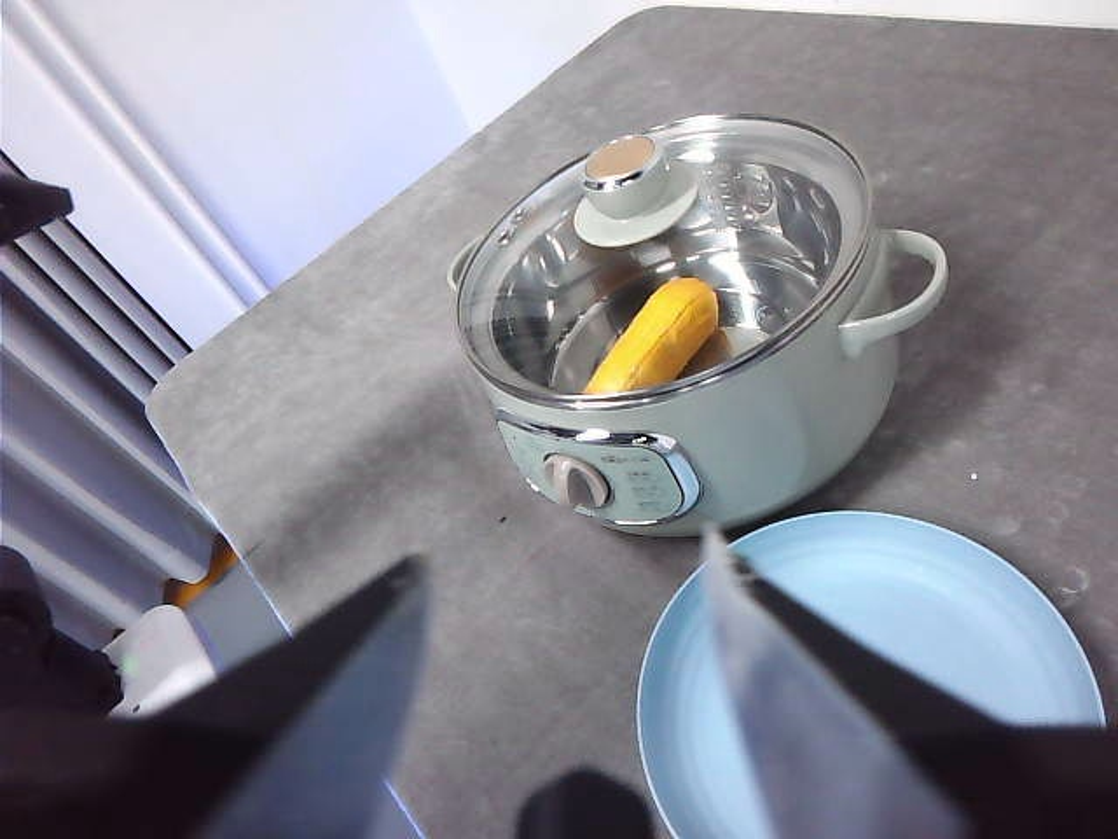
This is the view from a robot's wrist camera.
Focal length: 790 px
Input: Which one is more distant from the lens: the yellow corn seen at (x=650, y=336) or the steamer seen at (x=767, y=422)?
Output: yellow corn
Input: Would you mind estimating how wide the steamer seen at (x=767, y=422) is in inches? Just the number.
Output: 9.6
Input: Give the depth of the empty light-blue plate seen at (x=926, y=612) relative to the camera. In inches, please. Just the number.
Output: 15.3
